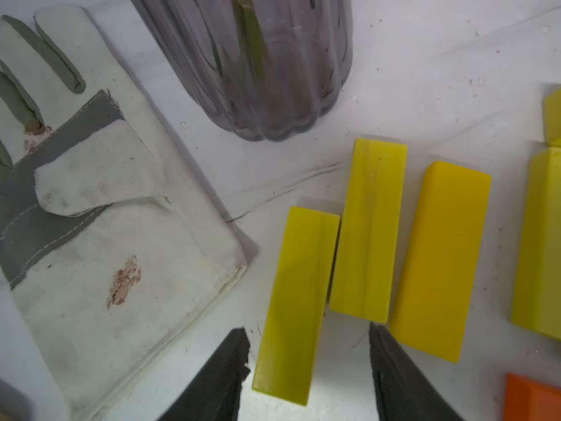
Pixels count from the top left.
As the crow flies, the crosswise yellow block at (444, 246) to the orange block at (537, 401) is 72 millimeters.
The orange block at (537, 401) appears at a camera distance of 105 millimeters.
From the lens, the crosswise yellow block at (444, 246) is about 123 millimeters away.
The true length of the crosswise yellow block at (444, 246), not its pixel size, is 91 millimeters.
